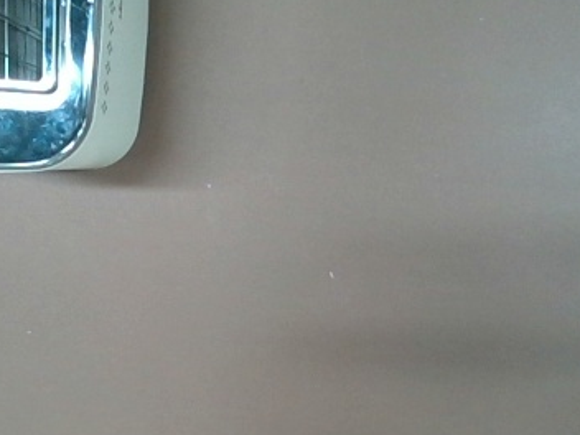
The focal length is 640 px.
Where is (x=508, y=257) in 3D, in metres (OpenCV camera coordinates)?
(0.199, 0.038, 0.604)

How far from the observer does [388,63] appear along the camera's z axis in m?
0.59

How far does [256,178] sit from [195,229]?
0.07m

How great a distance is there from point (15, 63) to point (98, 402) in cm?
32.8

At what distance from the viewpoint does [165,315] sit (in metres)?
0.60

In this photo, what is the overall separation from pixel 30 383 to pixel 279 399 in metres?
0.25

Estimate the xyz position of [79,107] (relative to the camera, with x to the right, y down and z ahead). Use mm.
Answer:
(-136, -71, 412)

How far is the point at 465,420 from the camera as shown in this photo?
0.61 meters

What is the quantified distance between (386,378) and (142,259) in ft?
0.85

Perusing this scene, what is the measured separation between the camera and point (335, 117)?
59.0 cm

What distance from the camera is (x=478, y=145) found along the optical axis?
59.6 centimetres

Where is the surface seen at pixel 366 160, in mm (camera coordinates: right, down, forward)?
(68, -50, 593)

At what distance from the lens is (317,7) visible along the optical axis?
583mm

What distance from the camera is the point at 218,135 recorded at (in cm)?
58.7

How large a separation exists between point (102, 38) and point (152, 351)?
30.4 cm

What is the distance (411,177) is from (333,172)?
70 millimetres

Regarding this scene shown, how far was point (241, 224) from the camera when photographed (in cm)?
59.4

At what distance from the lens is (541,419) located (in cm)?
61.6
